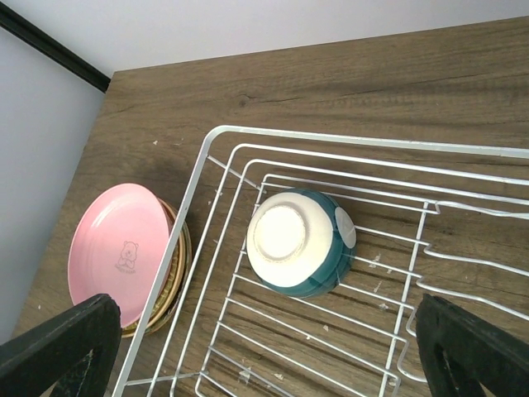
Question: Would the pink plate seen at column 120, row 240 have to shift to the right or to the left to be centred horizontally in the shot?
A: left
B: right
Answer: B

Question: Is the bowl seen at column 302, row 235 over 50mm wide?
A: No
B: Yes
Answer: B

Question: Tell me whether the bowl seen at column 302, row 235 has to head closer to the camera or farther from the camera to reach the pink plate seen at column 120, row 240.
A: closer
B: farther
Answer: B

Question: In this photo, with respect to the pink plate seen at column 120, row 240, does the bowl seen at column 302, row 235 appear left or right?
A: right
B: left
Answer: A

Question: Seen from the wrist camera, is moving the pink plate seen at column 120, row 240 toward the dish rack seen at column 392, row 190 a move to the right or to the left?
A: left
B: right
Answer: B

